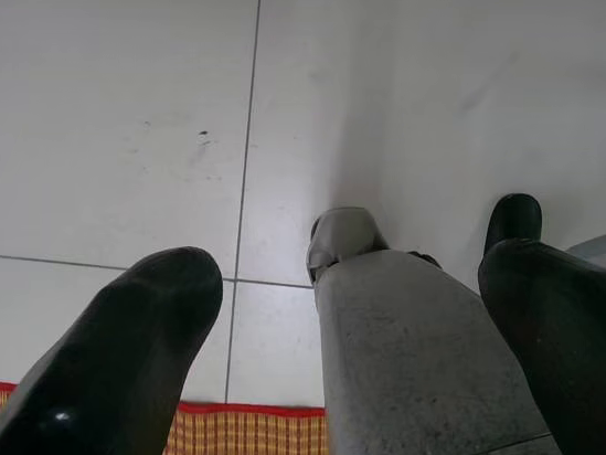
Prompt: Please tell me the depth of pixel (107, 303) as seen from the camera.
Response: 7.2 cm

Prompt: Out of pixel (506, 53) and pixel (368, 330), which one is the farther away?
Response: pixel (506, 53)

Prompt: how much behind pixel (544, 383) is pixel (304, 182)
Response: 55.0 cm

